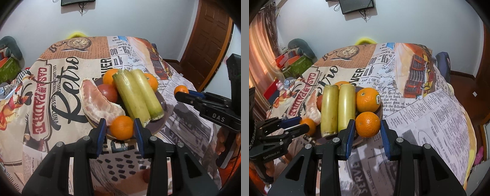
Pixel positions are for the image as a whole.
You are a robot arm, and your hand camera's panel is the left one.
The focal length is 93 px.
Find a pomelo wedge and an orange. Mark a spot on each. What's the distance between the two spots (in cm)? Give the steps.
Pomelo wedge: pixel (98, 102), depth ≈ 15.2 cm
Orange: pixel (121, 127), depth ≈ 12.9 cm
Offset across the image ≈ 5.2 cm
Depth offset = 15.2 - 12.9 = 2.3 cm
Straight-line distance = √(offset across the image² + depth offset²) = √(5.2² + 2.3²) = 5.7 cm
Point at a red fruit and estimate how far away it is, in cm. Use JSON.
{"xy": [108, 92], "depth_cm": 17.1}
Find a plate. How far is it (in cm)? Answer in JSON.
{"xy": [162, 119], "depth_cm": 17.8}
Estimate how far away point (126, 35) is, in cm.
110.8
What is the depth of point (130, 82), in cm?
16.4
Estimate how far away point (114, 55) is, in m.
0.354
